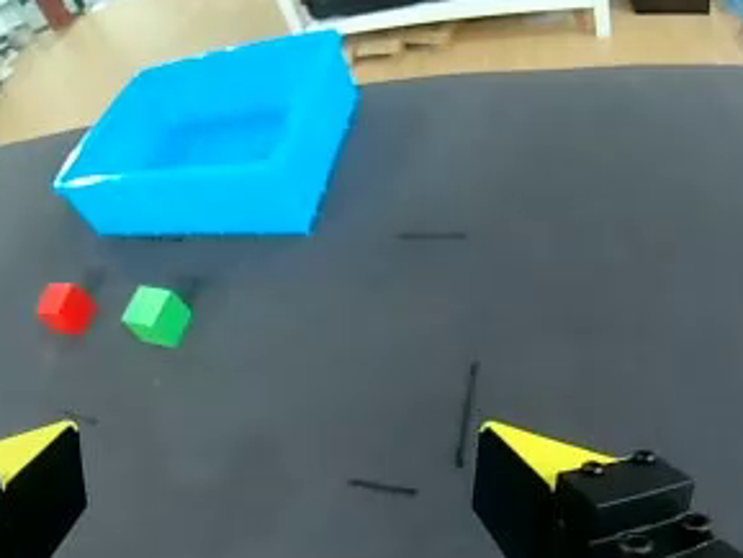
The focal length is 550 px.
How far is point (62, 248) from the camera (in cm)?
50.7
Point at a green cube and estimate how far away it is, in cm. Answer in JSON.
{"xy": [158, 315], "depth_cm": 35.5}
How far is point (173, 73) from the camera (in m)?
0.503
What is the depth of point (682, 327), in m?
0.238
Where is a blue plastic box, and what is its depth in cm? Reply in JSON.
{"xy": [214, 145], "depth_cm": 51.3}
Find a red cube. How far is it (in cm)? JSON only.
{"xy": [65, 307], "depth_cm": 40.4}
